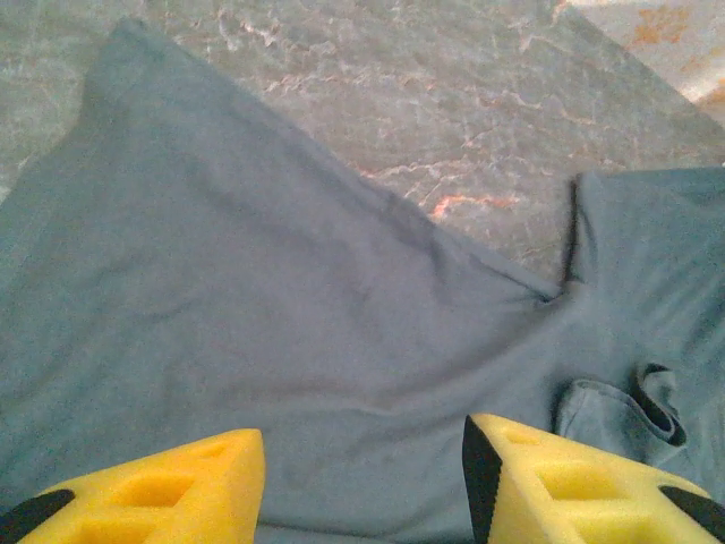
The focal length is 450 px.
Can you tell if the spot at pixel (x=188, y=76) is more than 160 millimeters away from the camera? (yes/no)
yes

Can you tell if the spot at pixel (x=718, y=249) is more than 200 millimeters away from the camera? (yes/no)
yes

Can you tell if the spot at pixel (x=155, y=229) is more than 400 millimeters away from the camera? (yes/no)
no

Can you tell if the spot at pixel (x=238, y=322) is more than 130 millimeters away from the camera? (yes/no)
yes

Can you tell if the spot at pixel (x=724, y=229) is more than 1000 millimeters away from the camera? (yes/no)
no

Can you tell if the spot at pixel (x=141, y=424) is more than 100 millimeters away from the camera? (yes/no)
yes

